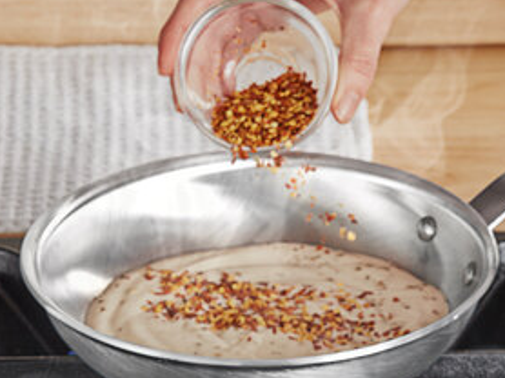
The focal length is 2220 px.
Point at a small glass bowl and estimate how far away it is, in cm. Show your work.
Location: (253, 57)
Endpoints: (175, 73), (333, 42)
Size in pixels = √((333 - 175)² + (73 - 42)²) = 161 px
Real size ≈ 7.5 cm
Depth = focal length × real size / size in pixels = 2220 × 7.5 / 161 = 103.4 cm
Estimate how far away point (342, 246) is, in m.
1.034
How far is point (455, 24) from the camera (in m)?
1.222
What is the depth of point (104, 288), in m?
1.005
